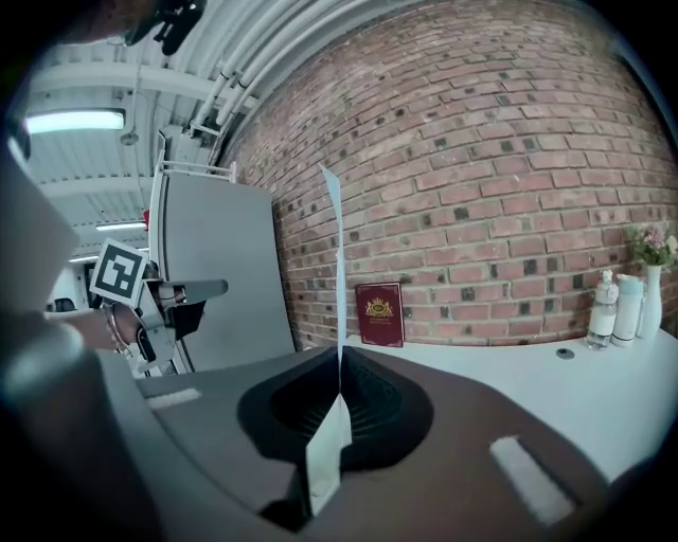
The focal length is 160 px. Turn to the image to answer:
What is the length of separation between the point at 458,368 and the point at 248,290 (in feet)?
2.636

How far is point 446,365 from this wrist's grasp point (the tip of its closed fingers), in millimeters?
440

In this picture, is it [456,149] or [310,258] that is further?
[310,258]

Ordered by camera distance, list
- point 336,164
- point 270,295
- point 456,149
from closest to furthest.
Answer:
point 456,149, point 336,164, point 270,295

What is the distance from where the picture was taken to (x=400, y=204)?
0.476 m

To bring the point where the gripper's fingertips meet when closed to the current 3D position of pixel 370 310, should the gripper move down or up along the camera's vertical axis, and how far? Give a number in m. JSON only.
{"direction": "down", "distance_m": 0.093}

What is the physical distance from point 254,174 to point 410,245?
1.182m

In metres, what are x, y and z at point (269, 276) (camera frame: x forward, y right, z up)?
(0.737, -0.348, -0.043)

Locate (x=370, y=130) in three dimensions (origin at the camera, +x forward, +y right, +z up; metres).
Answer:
(0.487, 0.109, 0.517)

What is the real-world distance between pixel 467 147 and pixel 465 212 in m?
0.201

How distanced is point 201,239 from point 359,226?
607mm

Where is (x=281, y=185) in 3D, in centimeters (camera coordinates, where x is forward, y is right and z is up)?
(81.8, -34.0, 46.7)

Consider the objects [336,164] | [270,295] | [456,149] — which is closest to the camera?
[456,149]

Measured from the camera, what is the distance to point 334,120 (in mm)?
566

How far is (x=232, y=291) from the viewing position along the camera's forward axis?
0.581 meters

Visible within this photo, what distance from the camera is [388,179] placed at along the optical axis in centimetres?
48.5

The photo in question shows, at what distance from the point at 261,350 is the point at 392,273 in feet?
2.172

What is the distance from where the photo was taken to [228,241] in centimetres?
58.3

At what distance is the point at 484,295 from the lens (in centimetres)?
36.3

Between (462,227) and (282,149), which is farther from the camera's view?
(282,149)

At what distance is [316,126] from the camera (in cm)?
62.6

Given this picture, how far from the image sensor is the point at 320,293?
72.8 cm

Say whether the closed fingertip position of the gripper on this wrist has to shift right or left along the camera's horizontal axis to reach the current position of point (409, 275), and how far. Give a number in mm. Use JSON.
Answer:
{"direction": "right", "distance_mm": 226}

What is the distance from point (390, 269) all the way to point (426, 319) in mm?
203

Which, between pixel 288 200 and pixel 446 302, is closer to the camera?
pixel 446 302

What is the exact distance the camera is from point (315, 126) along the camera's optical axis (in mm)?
630

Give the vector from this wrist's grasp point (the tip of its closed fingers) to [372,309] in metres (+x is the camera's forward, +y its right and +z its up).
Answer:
(0.420, 0.112, -0.088)
